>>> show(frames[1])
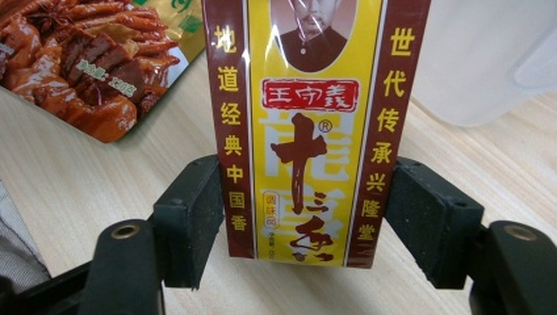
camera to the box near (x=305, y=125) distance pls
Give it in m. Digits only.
0.079
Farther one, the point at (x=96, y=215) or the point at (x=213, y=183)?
point at (x=96, y=215)
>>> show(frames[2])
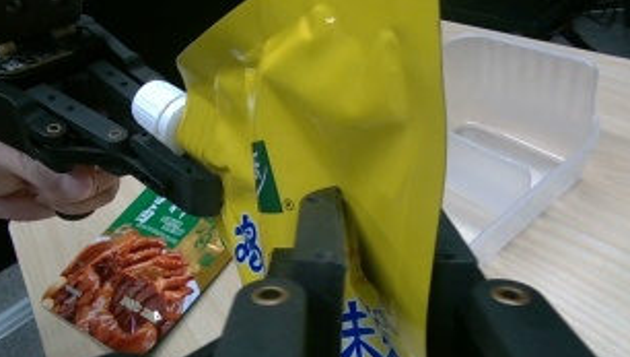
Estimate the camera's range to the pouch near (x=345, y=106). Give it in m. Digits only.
0.091
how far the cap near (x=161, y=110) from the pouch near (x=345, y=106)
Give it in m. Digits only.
0.118
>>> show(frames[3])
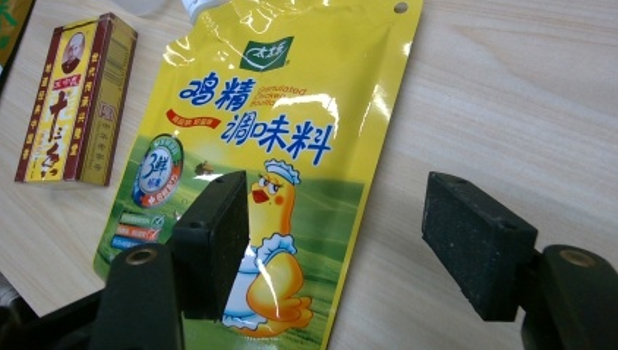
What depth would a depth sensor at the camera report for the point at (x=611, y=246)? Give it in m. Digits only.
0.118
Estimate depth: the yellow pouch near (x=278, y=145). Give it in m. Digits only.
0.154
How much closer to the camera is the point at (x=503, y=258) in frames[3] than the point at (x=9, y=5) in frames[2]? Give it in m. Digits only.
0.122
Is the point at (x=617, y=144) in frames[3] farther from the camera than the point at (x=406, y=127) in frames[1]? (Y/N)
N.
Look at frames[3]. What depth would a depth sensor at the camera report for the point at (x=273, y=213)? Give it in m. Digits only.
0.147
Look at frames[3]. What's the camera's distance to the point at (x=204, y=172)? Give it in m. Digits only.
0.162
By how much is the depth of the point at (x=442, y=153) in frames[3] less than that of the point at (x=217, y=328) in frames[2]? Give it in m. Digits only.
0.199
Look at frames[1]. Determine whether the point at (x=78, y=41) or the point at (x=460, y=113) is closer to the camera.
point at (x=460, y=113)
